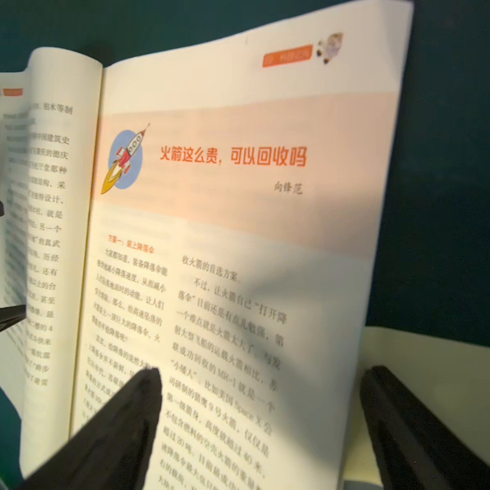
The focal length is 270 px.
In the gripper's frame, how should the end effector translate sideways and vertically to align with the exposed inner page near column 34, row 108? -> The gripper should go 13.3 centimeters left and 7.8 centimeters up.
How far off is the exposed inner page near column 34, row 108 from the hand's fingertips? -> About 19.1 centimeters straight-line.
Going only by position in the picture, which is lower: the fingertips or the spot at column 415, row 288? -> In the picture, the fingertips appear lower than the spot at column 415, row 288.
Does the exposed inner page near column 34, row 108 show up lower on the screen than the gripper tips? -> No.
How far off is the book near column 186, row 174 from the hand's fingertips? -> About 9.6 centimeters straight-line.
